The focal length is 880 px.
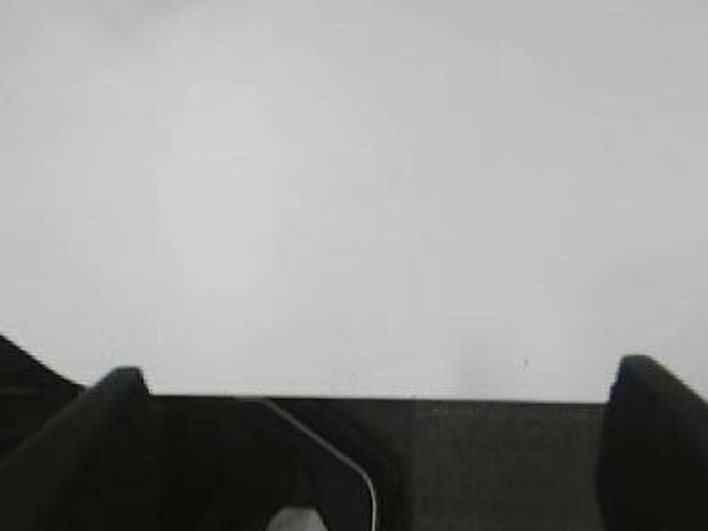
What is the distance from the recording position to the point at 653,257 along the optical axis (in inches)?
11.12

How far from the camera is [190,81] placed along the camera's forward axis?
31.4 centimetres

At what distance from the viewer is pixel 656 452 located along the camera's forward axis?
0.324ft

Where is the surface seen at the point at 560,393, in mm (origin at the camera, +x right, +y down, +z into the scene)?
(66, 41, 282)

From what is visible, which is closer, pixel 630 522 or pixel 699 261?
pixel 630 522

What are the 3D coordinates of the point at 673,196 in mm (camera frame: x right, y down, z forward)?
(105, -23, 285)

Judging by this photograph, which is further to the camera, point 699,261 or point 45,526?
point 699,261

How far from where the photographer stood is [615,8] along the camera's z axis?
0.293m

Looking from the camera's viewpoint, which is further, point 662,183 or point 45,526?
point 662,183

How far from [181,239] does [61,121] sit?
0.206 ft

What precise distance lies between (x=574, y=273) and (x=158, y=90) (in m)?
0.159

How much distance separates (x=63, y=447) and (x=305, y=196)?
0.212 m

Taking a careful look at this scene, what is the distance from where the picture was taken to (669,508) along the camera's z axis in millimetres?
96

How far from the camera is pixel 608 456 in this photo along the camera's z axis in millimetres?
115

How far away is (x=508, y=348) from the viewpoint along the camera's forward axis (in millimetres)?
286

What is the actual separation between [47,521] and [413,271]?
21.5 cm

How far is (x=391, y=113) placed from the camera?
30.2 cm

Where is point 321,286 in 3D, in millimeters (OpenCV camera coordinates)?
(-11, 7, 299)

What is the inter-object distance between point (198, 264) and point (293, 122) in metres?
0.059

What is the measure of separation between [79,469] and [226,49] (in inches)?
9.46

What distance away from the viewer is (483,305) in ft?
0.949
